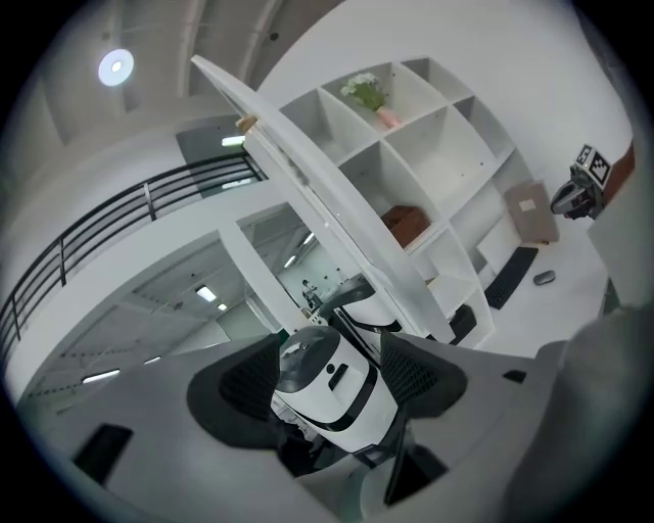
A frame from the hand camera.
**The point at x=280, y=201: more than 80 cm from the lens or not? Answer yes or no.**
Yes

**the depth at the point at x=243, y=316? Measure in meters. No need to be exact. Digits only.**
5.22

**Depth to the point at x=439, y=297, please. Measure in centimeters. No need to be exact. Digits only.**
50

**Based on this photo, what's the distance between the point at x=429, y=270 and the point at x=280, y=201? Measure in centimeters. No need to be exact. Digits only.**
193

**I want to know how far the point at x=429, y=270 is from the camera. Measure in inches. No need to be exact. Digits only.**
27

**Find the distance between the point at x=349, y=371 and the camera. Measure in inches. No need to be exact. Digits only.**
31

